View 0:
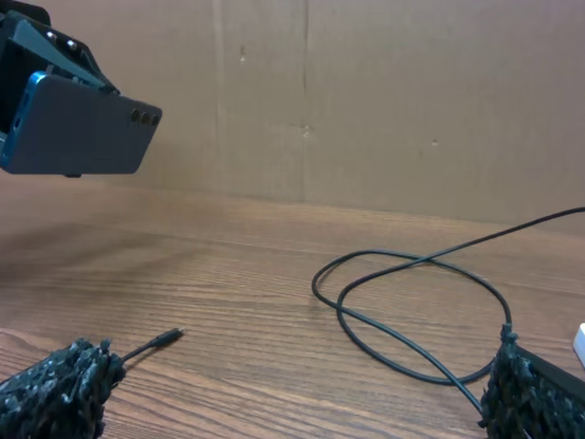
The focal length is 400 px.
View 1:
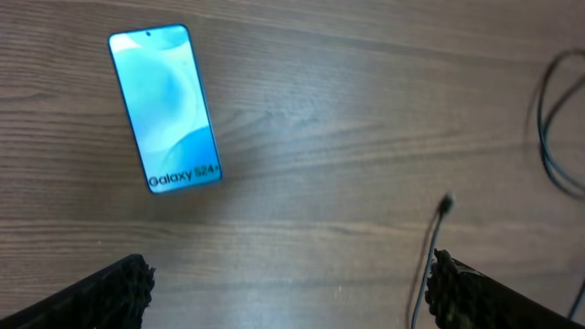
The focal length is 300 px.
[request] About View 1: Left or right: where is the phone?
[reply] Left.
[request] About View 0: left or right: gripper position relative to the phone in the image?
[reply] Right.
